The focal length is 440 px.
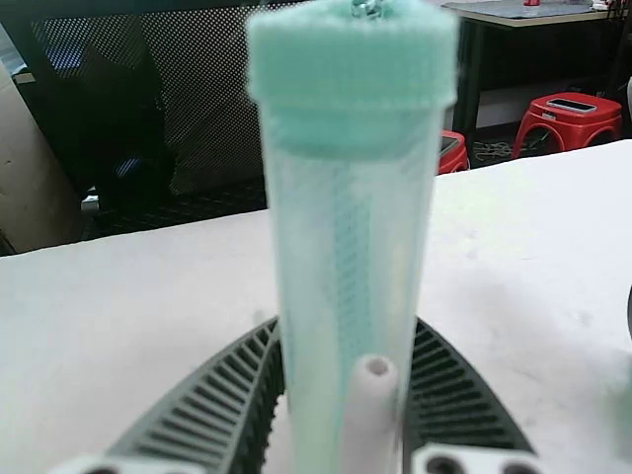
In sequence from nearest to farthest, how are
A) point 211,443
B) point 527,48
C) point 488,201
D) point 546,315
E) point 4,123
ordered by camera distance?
1. point 211,443
2. point 546,315
3. point 488,201
4. point 4,123
5. point 527,48

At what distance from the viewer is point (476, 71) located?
200.4 cm

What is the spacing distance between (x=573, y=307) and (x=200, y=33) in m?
0.473

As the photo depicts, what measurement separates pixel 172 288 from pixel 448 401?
1.008ft

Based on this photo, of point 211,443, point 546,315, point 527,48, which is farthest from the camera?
point 527,48

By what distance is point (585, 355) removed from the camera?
29.9cm

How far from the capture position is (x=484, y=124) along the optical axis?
2.281 m

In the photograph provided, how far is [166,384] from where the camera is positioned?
0.934 feet

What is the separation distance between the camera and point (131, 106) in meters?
0.544

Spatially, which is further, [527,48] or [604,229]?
[527,48]

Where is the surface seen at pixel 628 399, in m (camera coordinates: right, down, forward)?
(0.187, 0.095, 0.268)

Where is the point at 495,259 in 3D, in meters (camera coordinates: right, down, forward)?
(0.158, 0.016, 0.397)

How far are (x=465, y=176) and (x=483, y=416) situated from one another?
48.7 centimetres

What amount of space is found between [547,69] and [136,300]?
233.8 centimetres

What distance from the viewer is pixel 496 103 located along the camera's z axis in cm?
222.9

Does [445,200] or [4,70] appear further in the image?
[4,70]

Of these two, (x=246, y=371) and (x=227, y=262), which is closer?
(x=246, y=371)

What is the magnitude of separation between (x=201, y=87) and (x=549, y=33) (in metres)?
2.055

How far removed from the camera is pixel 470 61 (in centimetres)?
199.9

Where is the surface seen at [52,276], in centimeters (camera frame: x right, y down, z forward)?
(-24.1, 3.2, 40.8)

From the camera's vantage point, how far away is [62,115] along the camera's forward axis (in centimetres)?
54.8

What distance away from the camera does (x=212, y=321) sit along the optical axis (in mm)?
326

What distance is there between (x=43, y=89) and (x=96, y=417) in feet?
1.388
